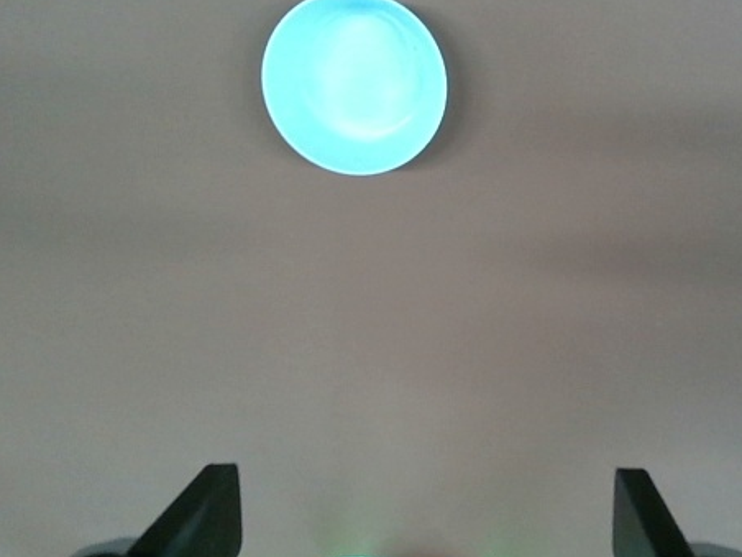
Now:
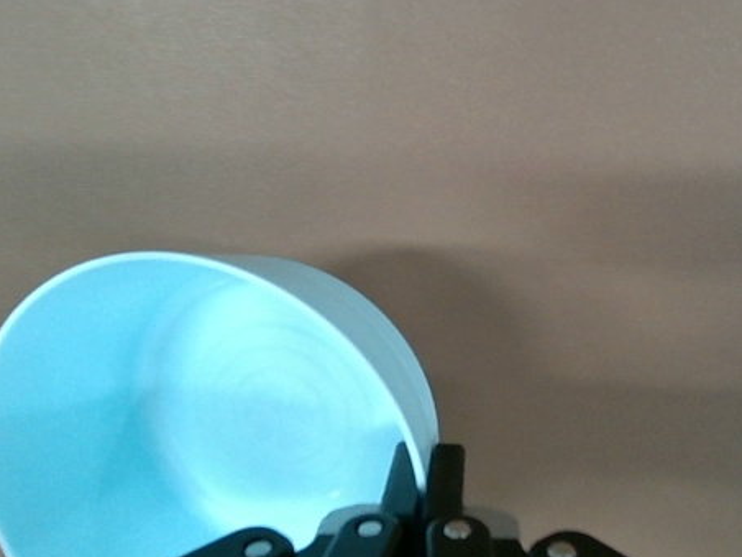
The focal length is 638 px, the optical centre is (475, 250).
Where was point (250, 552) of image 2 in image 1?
on the gripper
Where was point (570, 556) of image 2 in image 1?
on the gripper
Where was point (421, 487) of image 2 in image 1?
on the gripper
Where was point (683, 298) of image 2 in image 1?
[488, 15]
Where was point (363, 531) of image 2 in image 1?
on the gripper
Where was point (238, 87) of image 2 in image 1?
out of view
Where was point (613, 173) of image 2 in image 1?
out of view
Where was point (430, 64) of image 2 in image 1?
out of view
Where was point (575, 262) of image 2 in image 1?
out of view
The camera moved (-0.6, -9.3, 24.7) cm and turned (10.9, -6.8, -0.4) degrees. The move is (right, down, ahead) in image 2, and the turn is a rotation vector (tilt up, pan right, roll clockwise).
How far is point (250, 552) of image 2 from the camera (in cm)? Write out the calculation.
Match in image 1: it moves with the camera, so can't triangulate
Depth by eye ≈ 10.8 cm
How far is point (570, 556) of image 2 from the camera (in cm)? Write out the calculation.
Match in image 1: it moves with the camera, so can't triangulate
Depth by eye ≈ 10.7 cm
